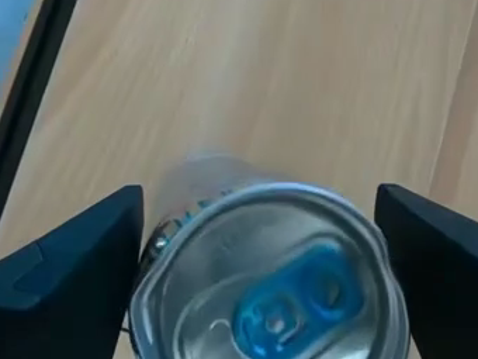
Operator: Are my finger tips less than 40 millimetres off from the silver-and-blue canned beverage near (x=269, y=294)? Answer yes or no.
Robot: Yes.
